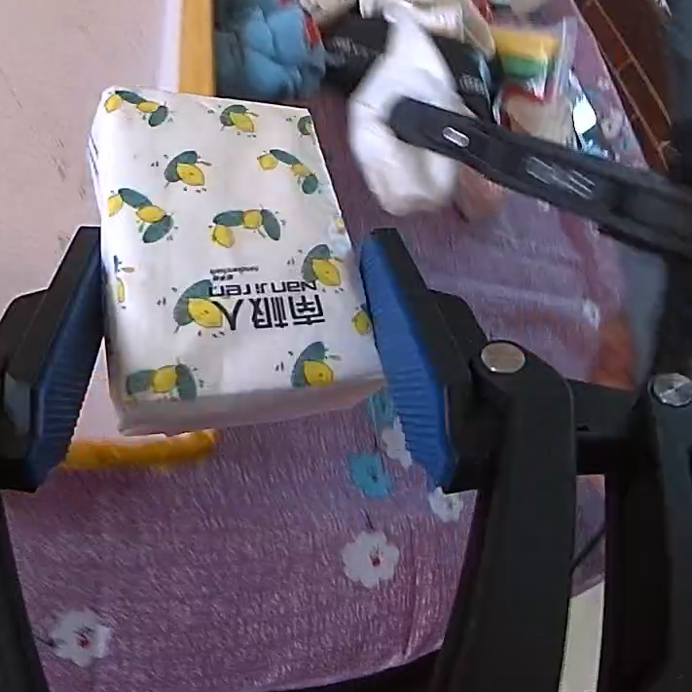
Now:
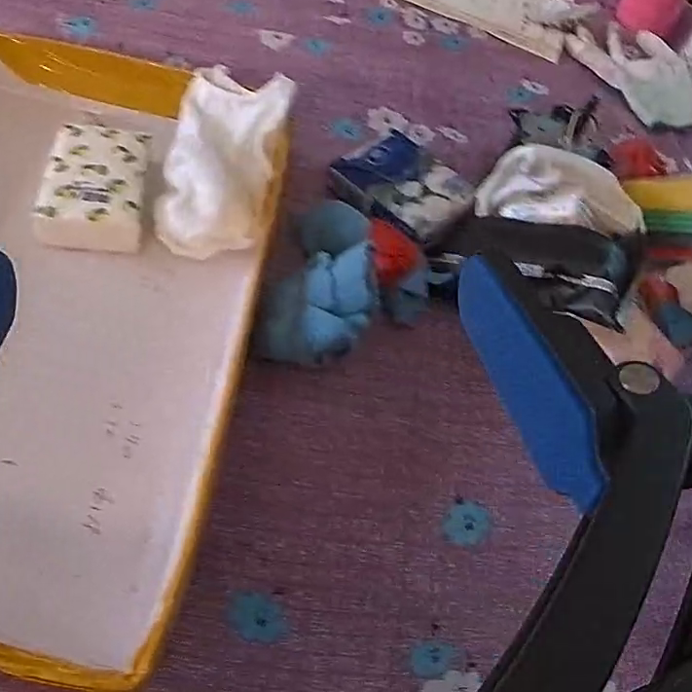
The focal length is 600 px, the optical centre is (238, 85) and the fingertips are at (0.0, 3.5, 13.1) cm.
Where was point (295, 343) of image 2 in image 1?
[241, 82]
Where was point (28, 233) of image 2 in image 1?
out of view
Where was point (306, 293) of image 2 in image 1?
[245, 40]
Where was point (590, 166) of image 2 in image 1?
out of view
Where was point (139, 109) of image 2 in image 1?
out of view
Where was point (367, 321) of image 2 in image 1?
[299, 76]
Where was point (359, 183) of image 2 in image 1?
out of view
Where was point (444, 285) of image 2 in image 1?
[336, 66]
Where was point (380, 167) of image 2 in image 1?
out of view
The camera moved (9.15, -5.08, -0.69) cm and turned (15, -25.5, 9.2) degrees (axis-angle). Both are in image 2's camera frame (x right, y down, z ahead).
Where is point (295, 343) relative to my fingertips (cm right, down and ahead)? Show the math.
In image 1: (241, 82)
Lens distortion: large, but it mostly cancels out here
Corrected for the turn = (241, 82) rotated by (-15, 25.5, -9.2) degrees = (547, 229)
Disparity in x = 547 - 295 = 252 px
Pixels from centre = 547 - 238 = 309 px
Depth = (focal length * move right - pixels from centre * move ahead) / disparity = (600 * 9.15 - 309 * (-0.69)) / 252 = (5490 - (-213.21)) / 252 = 5703.21 / 252 = 22.6 cm
Right of the camera ~ 2.3 cm
Down from the camera ~ 10.4 cm
Offset = (right, down, depth) - fingertips = (2.3, 10.4, 22.6) - (0.0, 3.5, 13.1) = (2.3, 6.9, 9.5) cm
Is that point where the fingertips would close? no
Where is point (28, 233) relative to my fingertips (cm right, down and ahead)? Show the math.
In image 1: out of view, so can't triangulate
Depth ~ 28.9 cm
Right of the camera ~ -10.8 cm
Down from the camera ~ 7.6 cm
Offset = (right, down, depth) - fingertips = (-10.8, 7.6, 28.9) - (0.0, 3.5, 13.1) = (-10.8, 4.1, 15.8) cm
Is that point where the fingertips would close? no
